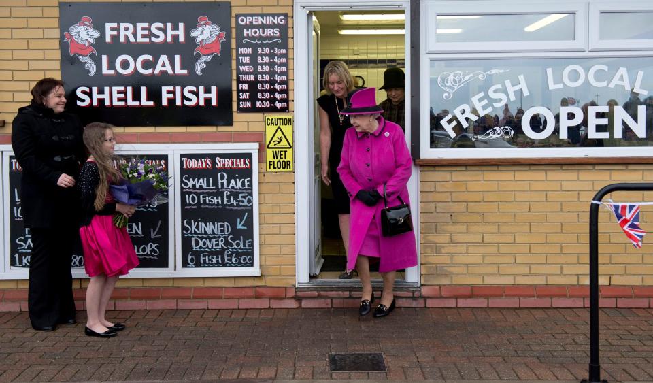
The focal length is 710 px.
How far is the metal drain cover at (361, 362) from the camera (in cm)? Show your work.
Edges: (328, 362), (385, 362)
Real size ≈ 39.2 cm
Size in the image = 385 - 328 = 57 px
Distance from the camera = focal length · real size / size in the image = 710 · 39.2 / 57 = 488.3 cm
